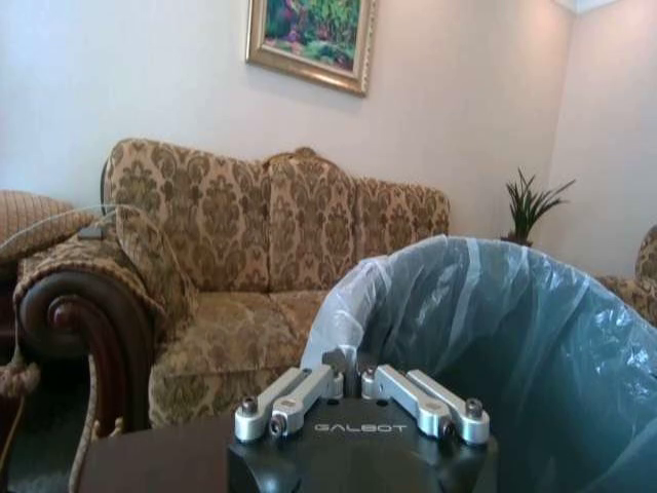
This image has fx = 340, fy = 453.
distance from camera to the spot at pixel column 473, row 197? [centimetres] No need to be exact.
Looks like 281 centimetres.
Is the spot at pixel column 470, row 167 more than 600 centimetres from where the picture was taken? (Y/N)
N.
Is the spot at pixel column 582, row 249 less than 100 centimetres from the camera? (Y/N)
N.
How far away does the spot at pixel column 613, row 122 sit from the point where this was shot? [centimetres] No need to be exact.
279 centimetres or so.
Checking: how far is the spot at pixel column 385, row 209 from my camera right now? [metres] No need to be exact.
Estimated at 2.06 metres.
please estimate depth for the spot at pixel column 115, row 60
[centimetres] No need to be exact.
I'd say 162 centimetres.
